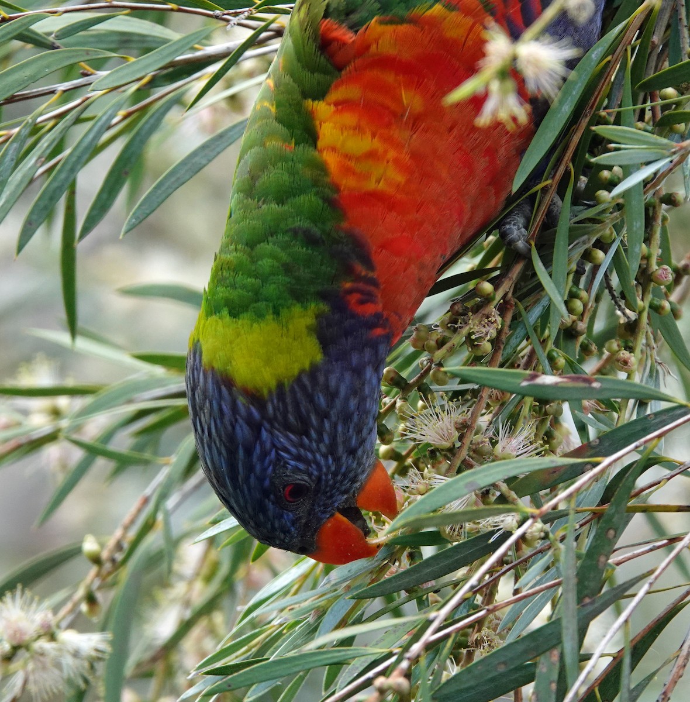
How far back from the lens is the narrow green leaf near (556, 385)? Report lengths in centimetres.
21.6 cm.
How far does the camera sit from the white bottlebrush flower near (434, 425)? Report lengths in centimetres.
24.8 cm.
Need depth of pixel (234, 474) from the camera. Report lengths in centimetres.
26.8 cm.
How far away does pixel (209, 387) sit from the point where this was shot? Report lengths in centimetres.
27.3 cm.
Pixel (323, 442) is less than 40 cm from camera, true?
Yes.
